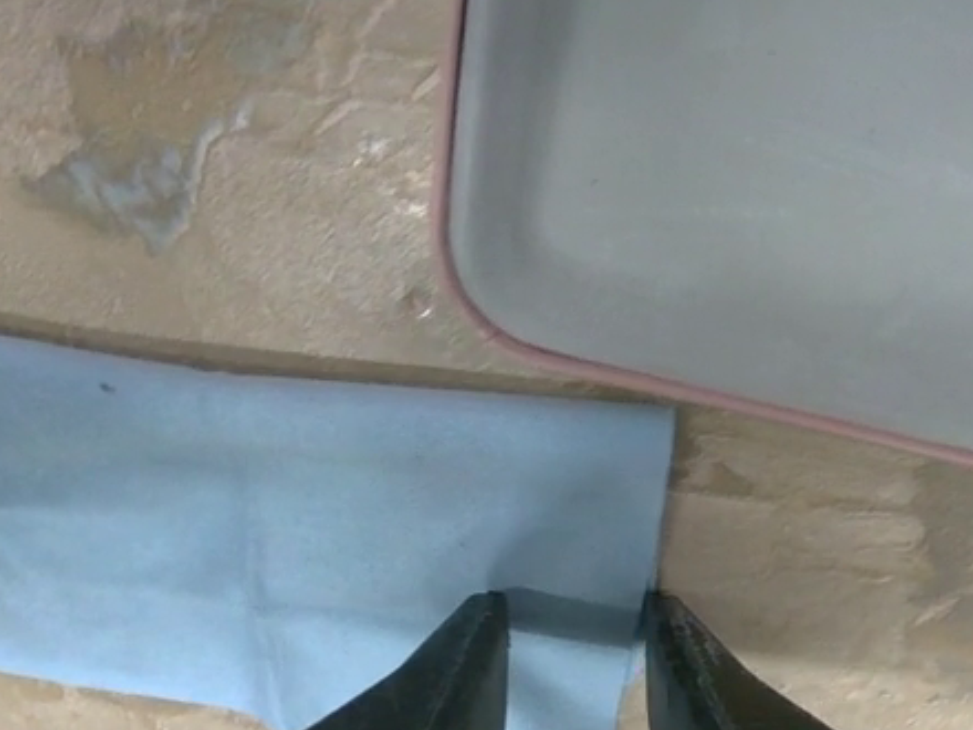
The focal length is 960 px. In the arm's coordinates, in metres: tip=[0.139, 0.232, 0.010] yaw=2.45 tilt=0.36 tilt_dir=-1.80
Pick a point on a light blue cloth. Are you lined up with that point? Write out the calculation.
Light blue cloth: pixel (215, 534)
Going straight down, the gripper lands at: (577, 646)
Gap right in the image ~ -0.057 m
Gap up in the image ~ 0.016 m
Image right, in the arm's axes = (cos(yaw), sin(yaw)) = (cos(2.45), sin(2.45)) = (-0.770, 0.638)
Image up, in the arm's axes = (-sin(yaw), cos(yaw)) = (-0.638, -0.770)
Move = gap right * image right + gap up * image up = -0.057 * (-0.770, 0.638) + 0.016 * (-0.638, -0.770) = (0.034, -0.049) m
Target = tip + move = (0.139, 0.232) + (0.034, -0.049) = (0.173, 0.183) m
Distance to move = sqrt(0.034**2 + (-0.049)**2) = 0.060 m
Lined up (within 0.02 m)? 0.060 >= 0.02, so no
